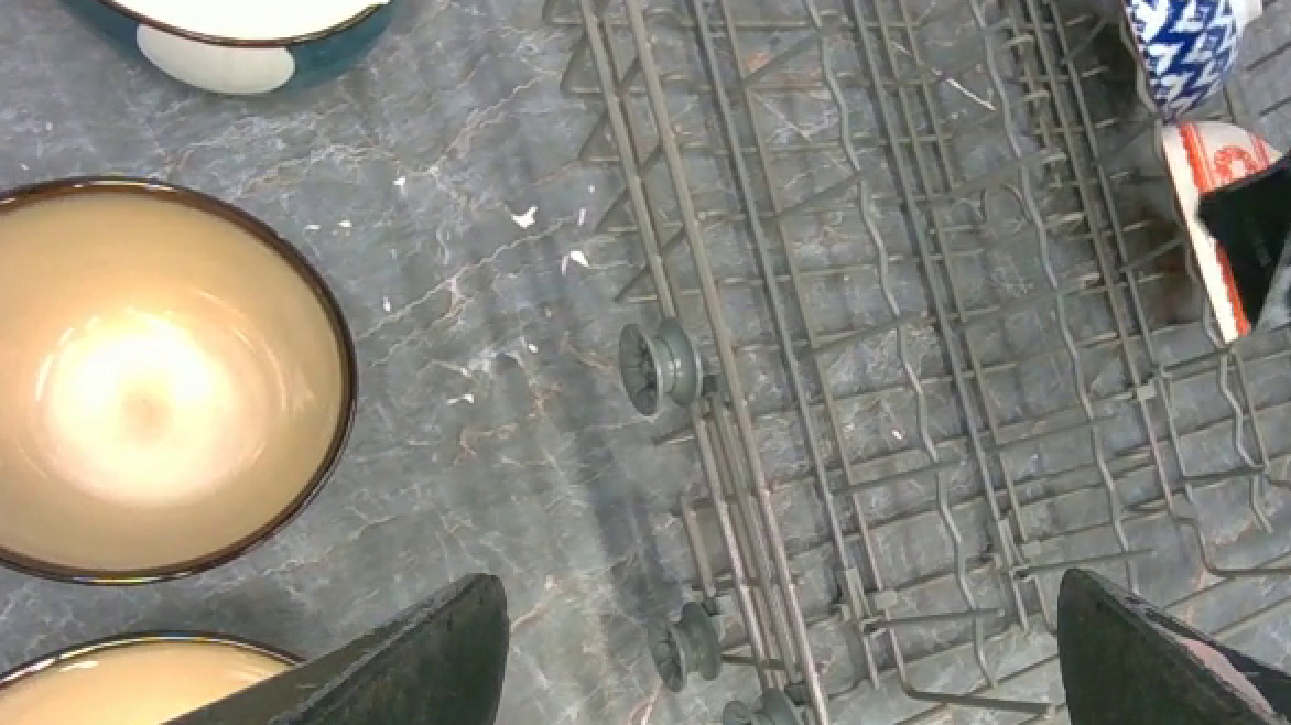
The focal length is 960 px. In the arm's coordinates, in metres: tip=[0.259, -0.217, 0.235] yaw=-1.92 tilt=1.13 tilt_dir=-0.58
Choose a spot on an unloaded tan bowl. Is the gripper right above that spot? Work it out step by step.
Unloaded tan bowl: pixel (104, 358)
Going straight down, the gripper lands at: (514, 632)
Offset right in the picture: about -0.131 m
Offset up in the picture: about 0.081 m
Picture right, in the arm's axes = (cos(yaw), sin(yaw)) = (cos(-1.92), sin(-1.92)) = (-0.342, -0.940)
Picture up, in the arm's axes = (-sin(yaw), cos(yaw)) = (0.940, -0.342)
Move = offset right * picture right + offset up * picture up = -0.131 * (-0.342, -0.940) + 0.081 * (0.940, -0.342) = (0.121, 0.095) m
Goal = tip + move = (0.259, -0.217) + (0.121, 0.095) = (0.380, -0.122) m
Length of the move = sqrt(0.121^2 + 0.095^2) = 0.154 m
Lined up (within 0.02 m)? 0.154 >= 0.02, so no
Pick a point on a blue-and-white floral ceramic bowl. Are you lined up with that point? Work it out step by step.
Blue-and-white floral ceramic bowl: pixel (247, 34)
Going straight down, the gripper lands at: (514, 632)
Offset right in the picture: about -0.097 m
Offset up in the picture: about 0.170 m
Picture right, in the arm's axes = (cos(yaw), sin(yaw)) = (cos(-1.92), sin(-1.92)) = (-0.342, -0.940)
Picture up, in the arm's axes = (-sin(yaw), cos(yaw)) = (0.940, -0.342)
Move = offset right * picture right + offset up * picture up = -0.097 * (-0.342, -0.940) + 0.170 * (0.940, -0.342) = (0.193, 0.033) m
Goal = tip + move = (0.259, -0.217) + (0.193, 0.033) = (0.452, -0.184) m
Length of the move = sqrt(0.193^2 + 0.033^2) = 0.196 m
Lined up (within 0.02 m)? 0.196 >= 0.02, so no
